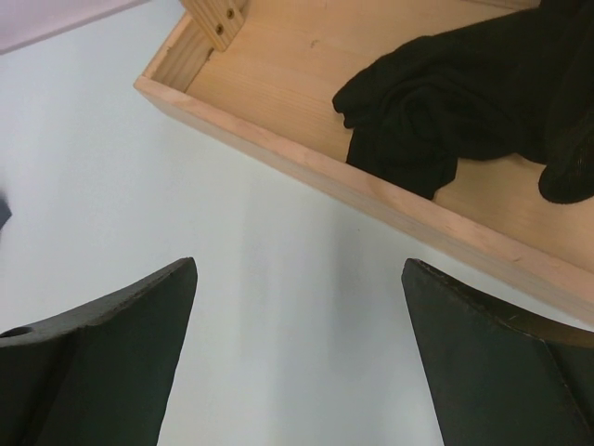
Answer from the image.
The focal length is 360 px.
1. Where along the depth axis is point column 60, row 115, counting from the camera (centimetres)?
~49.8cm
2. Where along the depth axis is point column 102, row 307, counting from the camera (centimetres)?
~9.4cm
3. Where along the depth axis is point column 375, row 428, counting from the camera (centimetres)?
~25.9cm
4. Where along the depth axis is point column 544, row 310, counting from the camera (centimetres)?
~24.7cm
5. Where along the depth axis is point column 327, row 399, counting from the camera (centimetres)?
~27.5cm
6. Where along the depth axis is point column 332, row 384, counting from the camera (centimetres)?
~27.7cm
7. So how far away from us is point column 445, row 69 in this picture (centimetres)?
~25.4cm
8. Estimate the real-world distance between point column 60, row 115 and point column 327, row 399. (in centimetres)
~50.6cm
